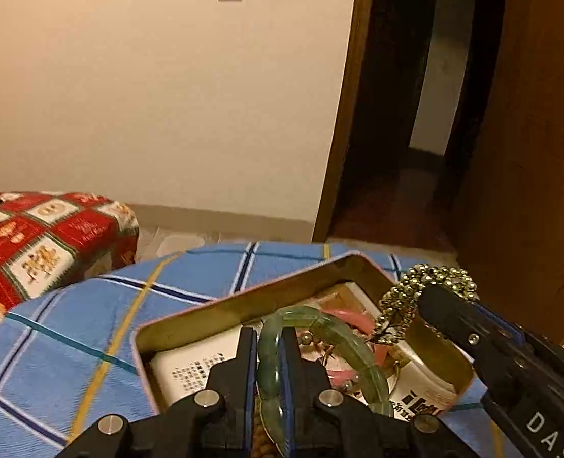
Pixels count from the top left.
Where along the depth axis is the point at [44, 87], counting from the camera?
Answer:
100.2 cm
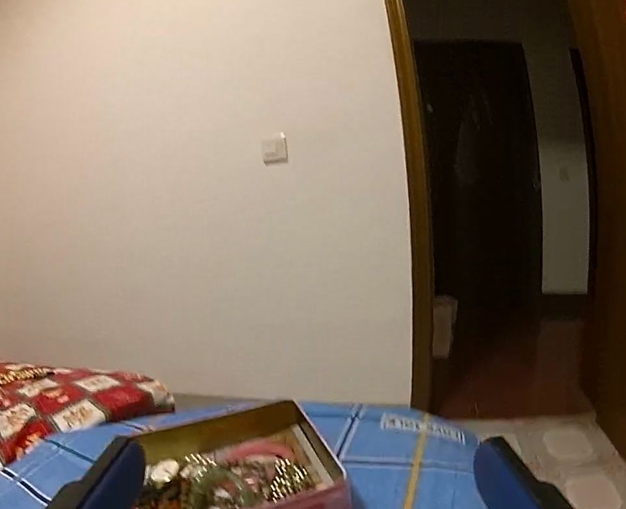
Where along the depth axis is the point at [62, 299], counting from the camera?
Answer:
167.9 cm
